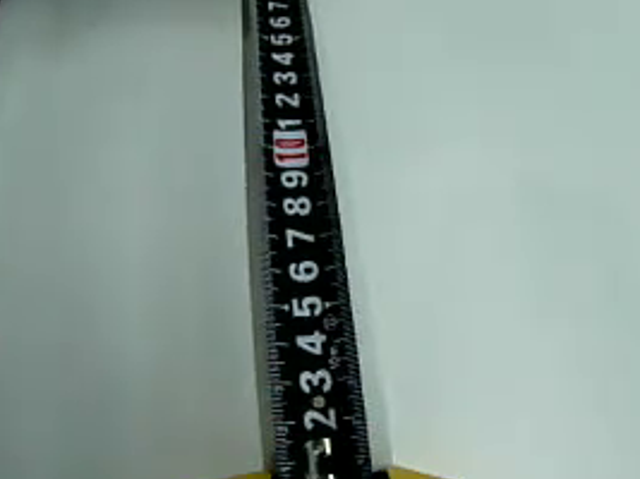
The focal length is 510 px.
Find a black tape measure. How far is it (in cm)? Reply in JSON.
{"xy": [320, 461], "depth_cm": 10.7}
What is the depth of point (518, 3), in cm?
19.8
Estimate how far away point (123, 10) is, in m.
0.201
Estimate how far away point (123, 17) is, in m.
0.200
